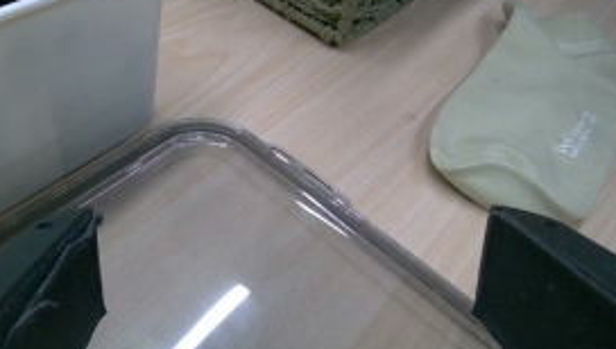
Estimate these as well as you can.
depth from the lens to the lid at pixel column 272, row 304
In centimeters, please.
16.1
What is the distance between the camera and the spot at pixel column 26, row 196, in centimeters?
15.6
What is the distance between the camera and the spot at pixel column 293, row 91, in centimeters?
23.3
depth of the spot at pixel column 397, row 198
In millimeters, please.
206
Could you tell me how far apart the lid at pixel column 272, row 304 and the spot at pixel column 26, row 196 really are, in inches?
3.6
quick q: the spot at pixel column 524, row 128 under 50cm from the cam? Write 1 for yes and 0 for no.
1
